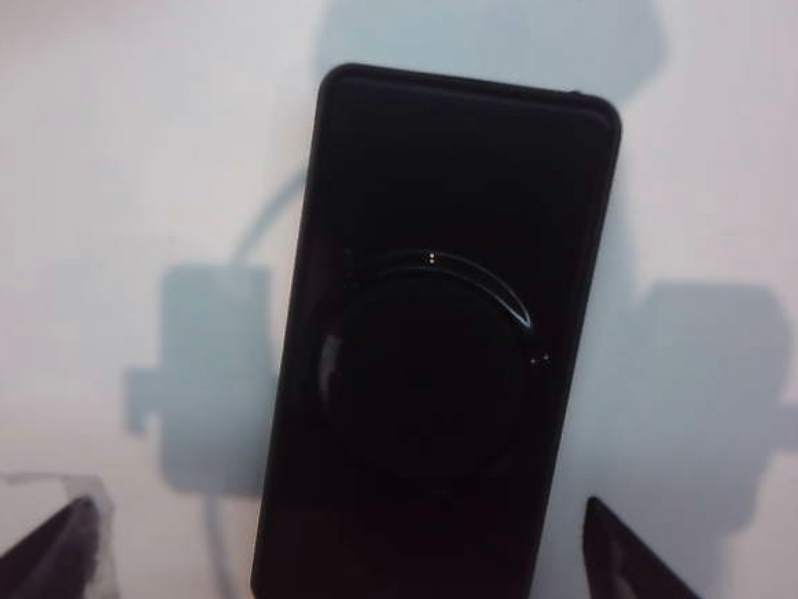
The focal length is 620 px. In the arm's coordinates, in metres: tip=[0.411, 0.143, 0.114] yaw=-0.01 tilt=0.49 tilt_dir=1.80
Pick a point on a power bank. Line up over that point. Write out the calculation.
Power bank: pixel (442, 324)
Where the gripper would land: (391, 404)
Error right in the image ~ 0.012 m
Error up in the image ~ 0.020 m
Image right, in the arm's axes = (cos(yaw), sin(yaw)) = (cos(-0.01), sin(-0.01)) = (1.000, -0.010)
Image up, in the arm's axes = (-sin(yaw), cos(yaw)) = (0.010, 1.000)
Move = error right * image right + error up * image up = 0.012 * (1.000, -0.010) + 0.020 * (0.010, 1.000) = (0.012, 0.020) m
New position = tip + move = (0.411, 0.143) + (0.012, 0.020) = (0.423, 0.163) m
Length of the move = sqrt(0.012**2 + 0.020**2) = 0.023 m
Lined up to begin with (within 0.02 m)? 0.023 >= 0.02, so no
